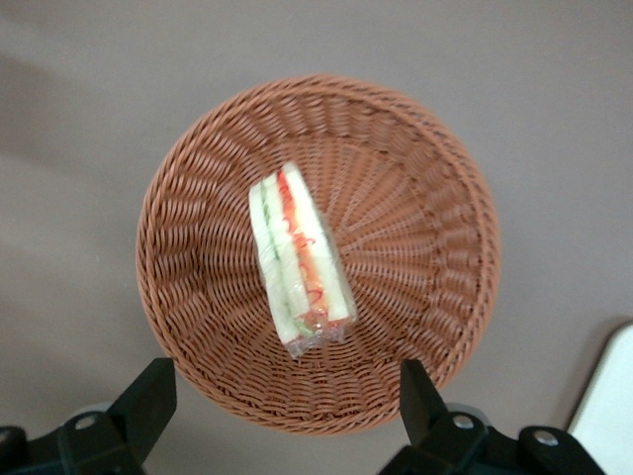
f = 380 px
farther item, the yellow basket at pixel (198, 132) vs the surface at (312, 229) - no yellow basket in this image
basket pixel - (198, 296)
